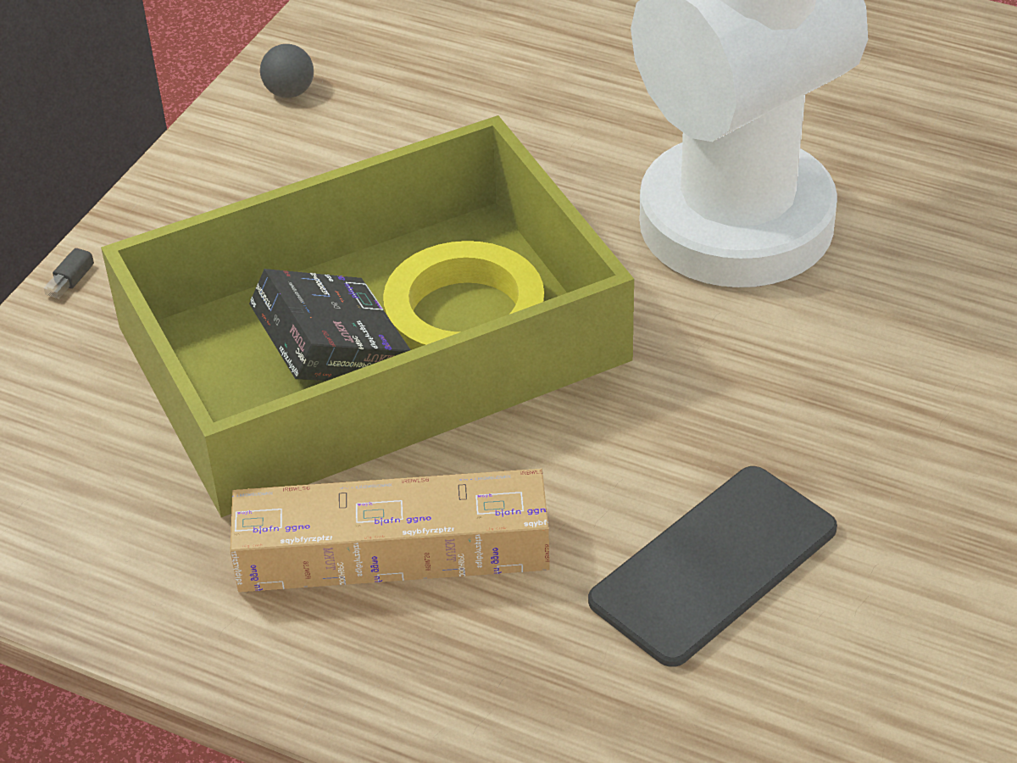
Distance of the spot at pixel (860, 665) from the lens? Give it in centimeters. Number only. 118
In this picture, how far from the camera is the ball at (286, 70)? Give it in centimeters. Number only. 156
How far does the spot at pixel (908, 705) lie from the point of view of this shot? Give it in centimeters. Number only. 116
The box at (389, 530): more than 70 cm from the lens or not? yes
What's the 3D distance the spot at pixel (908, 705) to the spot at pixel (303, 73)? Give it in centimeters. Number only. 71
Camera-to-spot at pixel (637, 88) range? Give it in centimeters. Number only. 158
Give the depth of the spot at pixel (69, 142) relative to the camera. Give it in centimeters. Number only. 207
